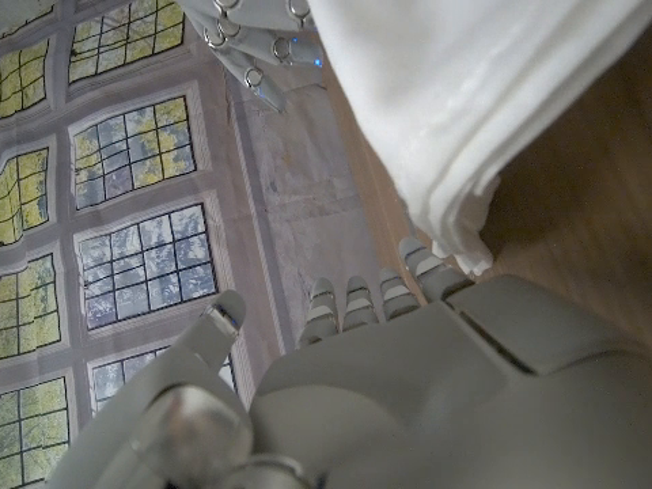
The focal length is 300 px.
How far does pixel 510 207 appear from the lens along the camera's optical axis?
15.1 centimetres

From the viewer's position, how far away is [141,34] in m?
0.685

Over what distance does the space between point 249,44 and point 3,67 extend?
3.212 feet

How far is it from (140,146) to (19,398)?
0.532 meters

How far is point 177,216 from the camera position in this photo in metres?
0.587

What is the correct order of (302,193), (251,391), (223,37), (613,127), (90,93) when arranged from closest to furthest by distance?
(613,127), (223,37), (251,391), (302,193), (90,93)

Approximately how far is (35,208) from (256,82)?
2.358 feet

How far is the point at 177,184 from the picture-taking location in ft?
1.968

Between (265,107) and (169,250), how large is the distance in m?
0.329

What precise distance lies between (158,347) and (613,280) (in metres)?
0.620

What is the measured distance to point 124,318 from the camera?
56.2 cm

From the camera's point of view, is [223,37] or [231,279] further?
[231,279]

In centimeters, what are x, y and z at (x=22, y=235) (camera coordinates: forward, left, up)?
(64.3, 67.1, 1.8)

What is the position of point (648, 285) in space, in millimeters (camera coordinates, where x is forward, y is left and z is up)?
(96, -99, -12)

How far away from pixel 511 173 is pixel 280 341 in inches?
18.51

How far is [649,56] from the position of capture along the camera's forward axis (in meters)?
0.081

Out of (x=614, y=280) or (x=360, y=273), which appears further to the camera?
(x=360, y=273)

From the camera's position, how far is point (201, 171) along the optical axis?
602 mm

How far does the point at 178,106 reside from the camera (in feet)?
2.083

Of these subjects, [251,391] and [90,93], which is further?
[90,93]

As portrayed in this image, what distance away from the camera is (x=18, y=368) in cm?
59.8

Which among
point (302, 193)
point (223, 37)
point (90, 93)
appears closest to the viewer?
point (223, 37)

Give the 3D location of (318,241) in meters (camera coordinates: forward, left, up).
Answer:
(0.576, 0.015, 0.005)
